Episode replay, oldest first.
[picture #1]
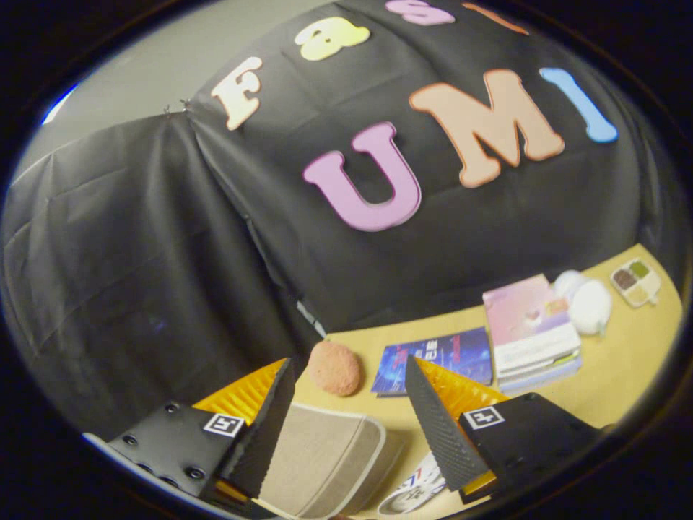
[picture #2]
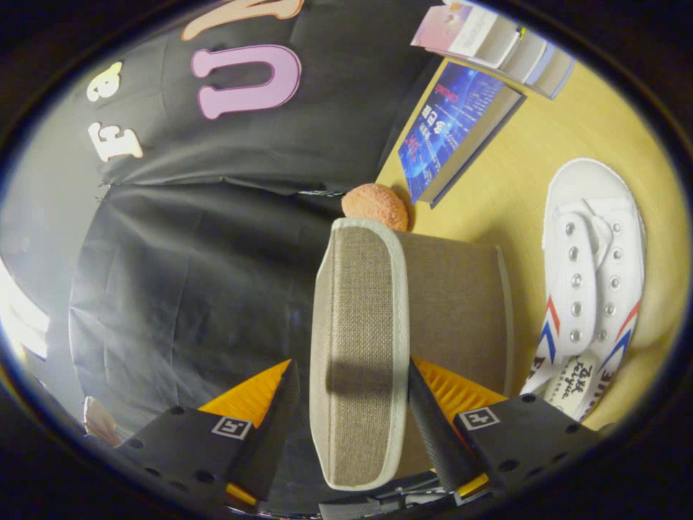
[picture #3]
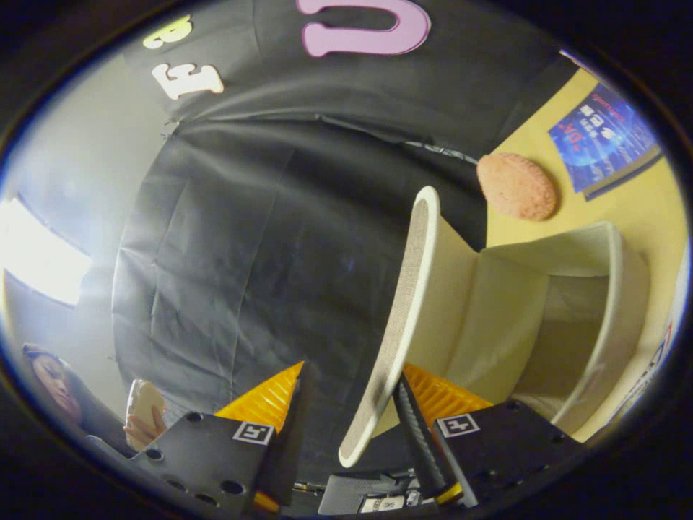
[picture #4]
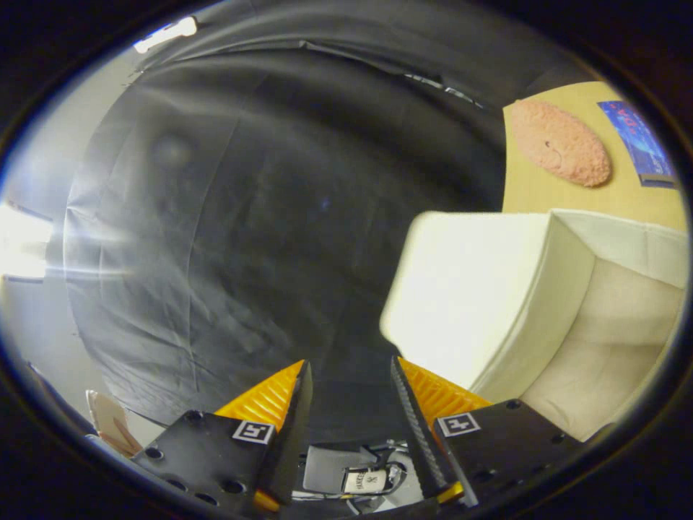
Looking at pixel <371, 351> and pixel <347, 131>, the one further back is pixel <371, 351>.
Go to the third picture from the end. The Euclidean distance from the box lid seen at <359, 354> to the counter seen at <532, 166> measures 22.2 centimetres.
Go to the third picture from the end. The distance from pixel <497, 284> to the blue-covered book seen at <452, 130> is 21.3 centimetres.
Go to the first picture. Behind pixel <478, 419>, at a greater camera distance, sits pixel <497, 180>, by 40.9 centimetres.
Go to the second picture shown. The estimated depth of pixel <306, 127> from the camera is 56.6 centimetres.
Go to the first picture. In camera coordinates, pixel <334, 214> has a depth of 71.5 centimetres.
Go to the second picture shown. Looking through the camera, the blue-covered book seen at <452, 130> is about 22.6 centimetres away.
